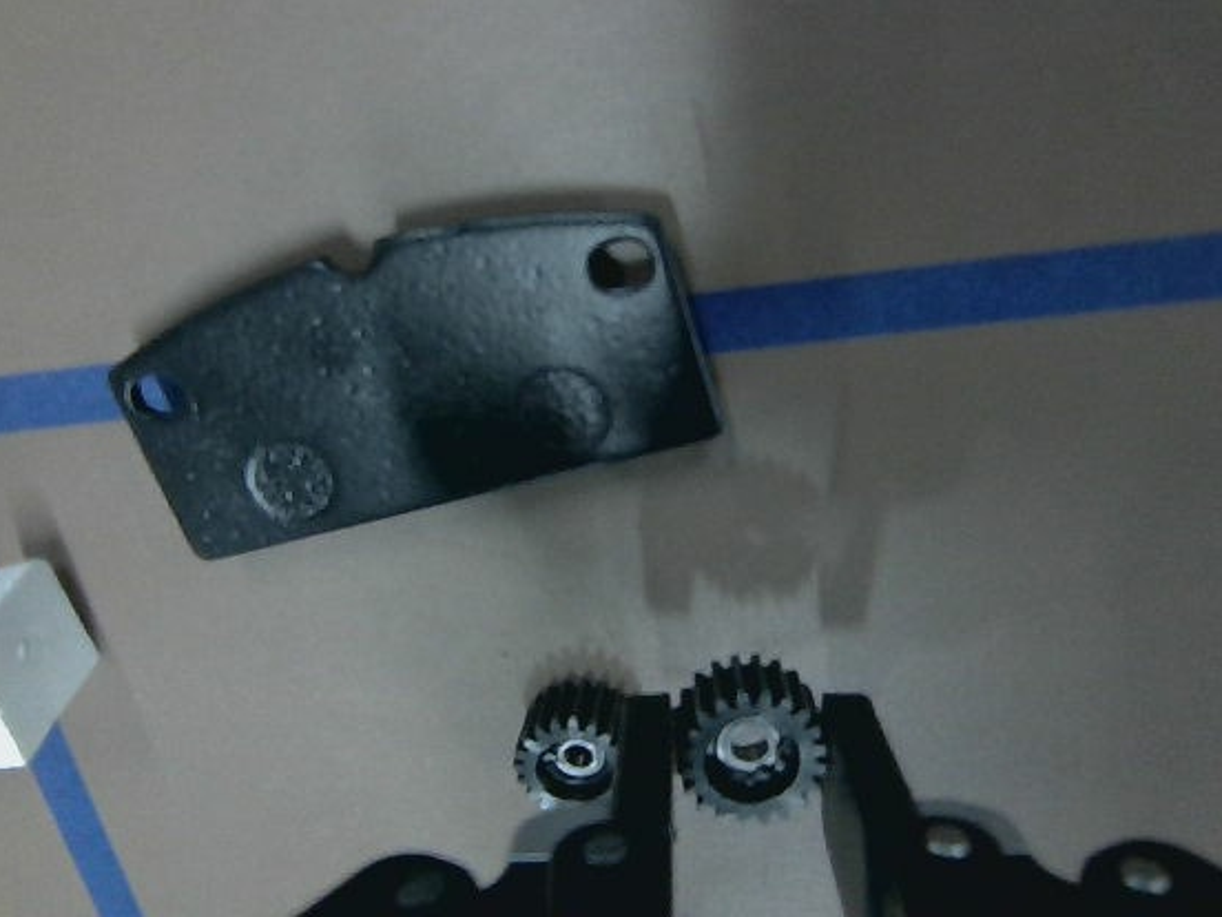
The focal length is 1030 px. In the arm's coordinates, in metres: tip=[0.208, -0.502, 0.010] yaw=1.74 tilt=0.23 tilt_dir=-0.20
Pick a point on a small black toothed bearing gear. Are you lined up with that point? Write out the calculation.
Small black toothed bearing gear: at (751, 751)
Where the gripper would land: (745, 757)
Error right in the picture: about 0.001 m
Error up in the picture: about 0.006 m
Picture right, in the arm's axes = (cos(yaw), sin(yaw)) = (cos(1.74), sin(1.74)) = (-0.168, 0.986)
Picture up, in the arm's axes = (-sin(yaw), cos(yaw)) = (-0.986, -0.168)
Move = error right * picture right + error up * picture up = 0.001 * (-0.168, 0.986) + 0.006 * (-0.986, -0.168) = (-0.006, 0.000) m
Goal = tip + move = (0.208, -0.502) + (-0.006, 0.000) = (0.202, -0.502) m
Distance to move = sqrt((-0.006)^2 + 0.000^2) = 0.006 m
Lined up (within 0.02 m)? 0.006 < 0.02, so yes
